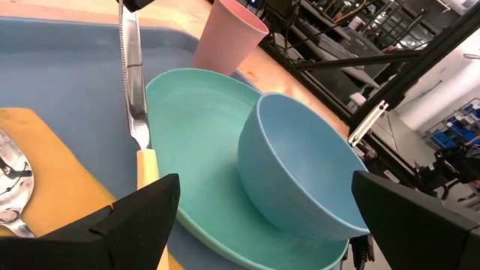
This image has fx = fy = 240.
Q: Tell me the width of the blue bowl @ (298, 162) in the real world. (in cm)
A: Something like 12.0 cm.
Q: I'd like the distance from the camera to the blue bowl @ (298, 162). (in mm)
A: About 289 mm from the camera.
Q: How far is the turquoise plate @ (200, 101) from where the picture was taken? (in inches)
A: Somewhere near 11.9 in.
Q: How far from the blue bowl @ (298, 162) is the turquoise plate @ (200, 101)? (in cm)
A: Estimated: 14.1 cm.
